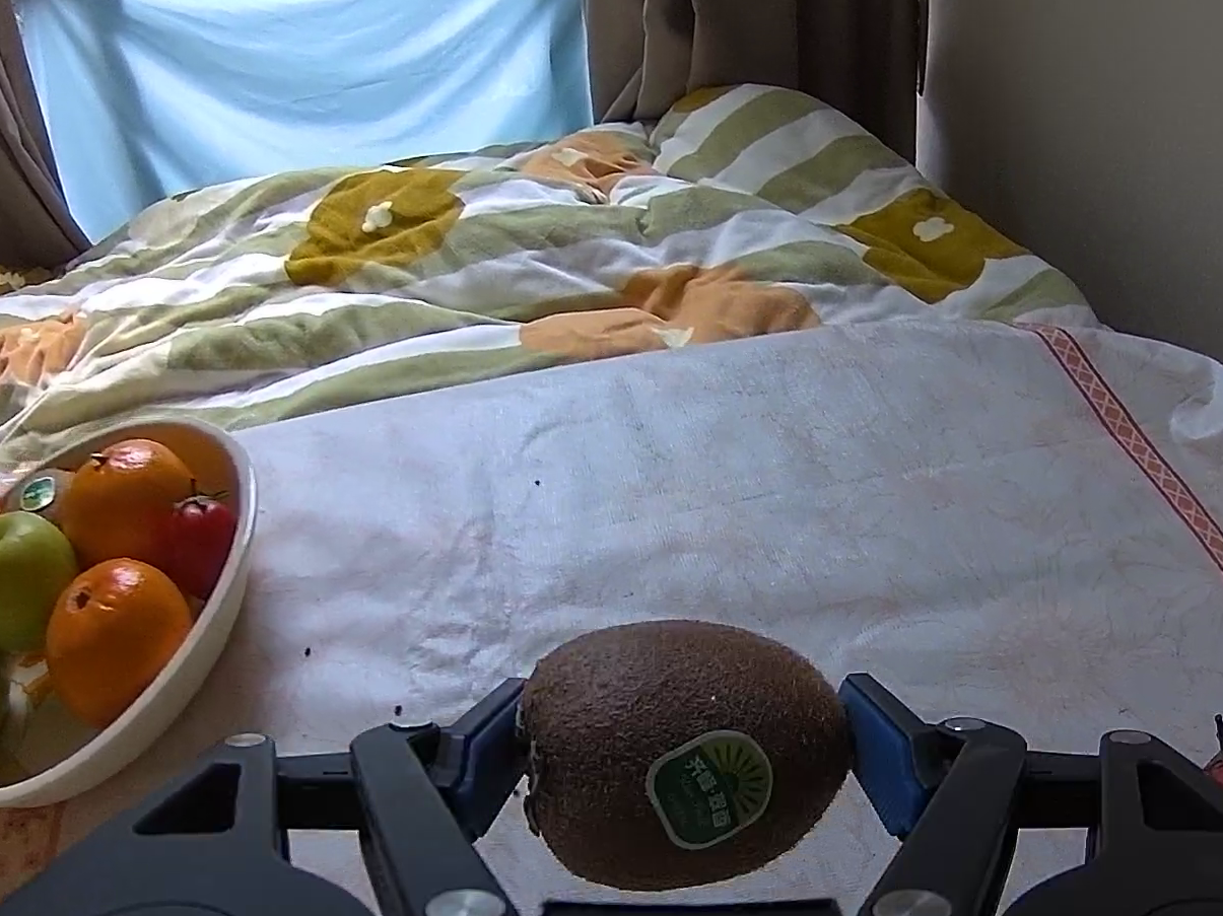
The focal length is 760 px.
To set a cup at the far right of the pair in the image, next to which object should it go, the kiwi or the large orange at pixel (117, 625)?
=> the kiwi
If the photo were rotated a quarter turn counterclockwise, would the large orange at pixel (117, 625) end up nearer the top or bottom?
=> bottom
